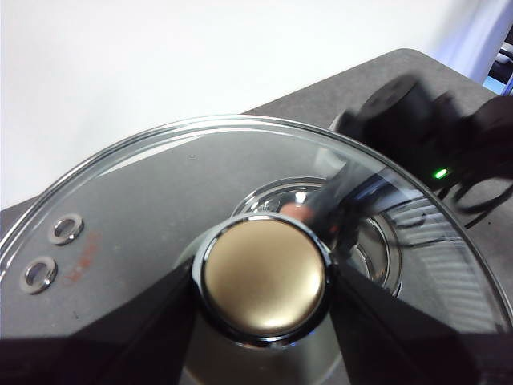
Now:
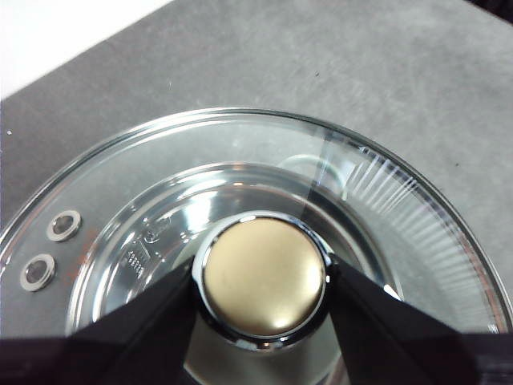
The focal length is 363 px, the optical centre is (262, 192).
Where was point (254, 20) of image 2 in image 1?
[351, 106]
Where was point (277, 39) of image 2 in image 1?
hidden
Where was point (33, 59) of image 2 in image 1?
[209, 111]
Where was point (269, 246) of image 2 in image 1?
moved
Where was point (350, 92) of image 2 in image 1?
hidden
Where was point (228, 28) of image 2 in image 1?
[332, 109]
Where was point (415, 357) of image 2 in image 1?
on the gripper
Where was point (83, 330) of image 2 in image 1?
on the gripper
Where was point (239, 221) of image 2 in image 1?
moved
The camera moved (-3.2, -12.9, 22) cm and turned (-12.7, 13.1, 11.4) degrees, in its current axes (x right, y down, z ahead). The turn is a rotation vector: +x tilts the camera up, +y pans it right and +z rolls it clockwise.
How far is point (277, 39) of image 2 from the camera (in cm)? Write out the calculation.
Match in image 1: hidden, so can't triangulate
Estimated depth ≈ 61.9 cm
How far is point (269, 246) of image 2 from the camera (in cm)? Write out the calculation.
Match in image 1: it moved, so can't triangulate
Estimated depth ≈ 11.3 cm
